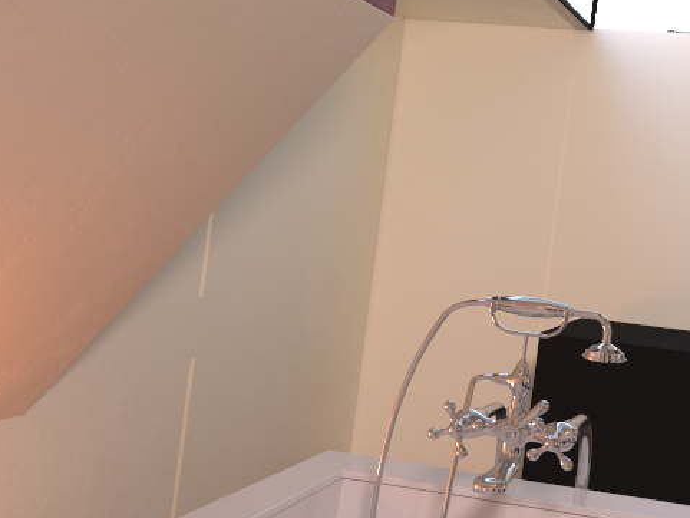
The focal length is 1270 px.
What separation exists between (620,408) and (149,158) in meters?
2.02

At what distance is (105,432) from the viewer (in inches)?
139

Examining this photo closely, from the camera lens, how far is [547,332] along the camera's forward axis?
407 cm

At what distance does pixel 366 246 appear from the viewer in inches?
208

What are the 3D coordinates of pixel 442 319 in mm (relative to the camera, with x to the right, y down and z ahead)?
(163, 100, 2120)

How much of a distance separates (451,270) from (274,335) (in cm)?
106

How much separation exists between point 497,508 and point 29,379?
123cm

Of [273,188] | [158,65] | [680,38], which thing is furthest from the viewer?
[680,38]

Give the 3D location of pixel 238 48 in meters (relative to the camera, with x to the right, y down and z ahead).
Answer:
(-0.20, -0.39, 2.38)

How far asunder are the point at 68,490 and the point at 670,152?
2731 mm

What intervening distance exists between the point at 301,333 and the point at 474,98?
1.27 metres

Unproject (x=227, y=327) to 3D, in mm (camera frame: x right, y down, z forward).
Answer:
(-369, 217, 4130)

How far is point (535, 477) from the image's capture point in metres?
4.06

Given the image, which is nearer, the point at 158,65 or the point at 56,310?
the point at 158,65

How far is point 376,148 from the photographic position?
5225 mm

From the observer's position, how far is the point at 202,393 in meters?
4.04

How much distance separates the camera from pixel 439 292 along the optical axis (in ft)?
17.4

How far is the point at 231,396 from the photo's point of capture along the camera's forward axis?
424 cm

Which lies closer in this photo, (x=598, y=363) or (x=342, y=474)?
(x=342, y=474)

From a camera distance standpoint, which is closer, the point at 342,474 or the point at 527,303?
the point at 527,303

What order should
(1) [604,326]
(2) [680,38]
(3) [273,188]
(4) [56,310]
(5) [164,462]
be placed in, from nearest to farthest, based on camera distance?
(1) [604,326], (4) [56,310], (5) [164,462], (3) [273,188], (2) [680,38]

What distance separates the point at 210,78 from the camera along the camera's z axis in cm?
240

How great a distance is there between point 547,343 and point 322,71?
1596mm
